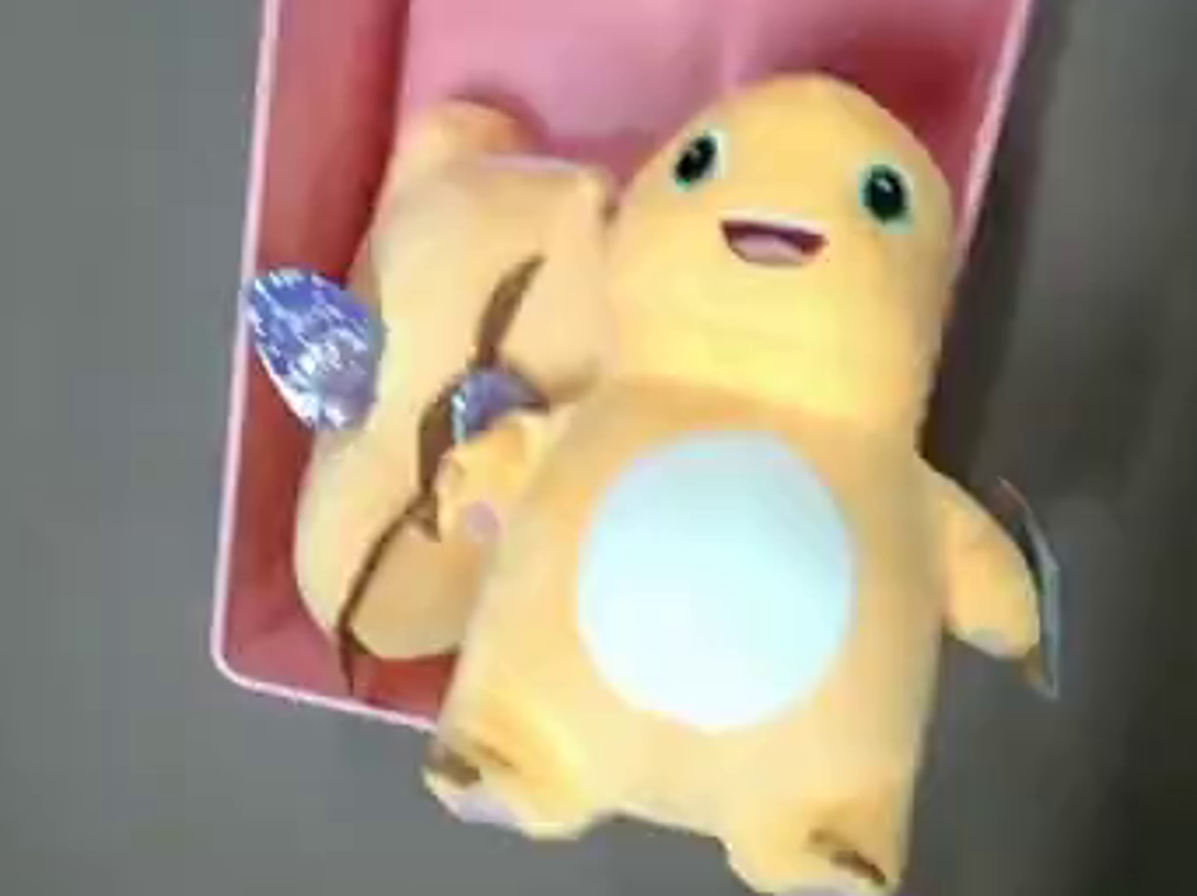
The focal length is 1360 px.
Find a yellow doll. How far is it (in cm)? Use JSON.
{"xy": [729, 572], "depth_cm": 36.8}
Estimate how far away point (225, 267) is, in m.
0.58
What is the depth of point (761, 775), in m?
0.38
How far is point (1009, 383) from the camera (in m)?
0.55
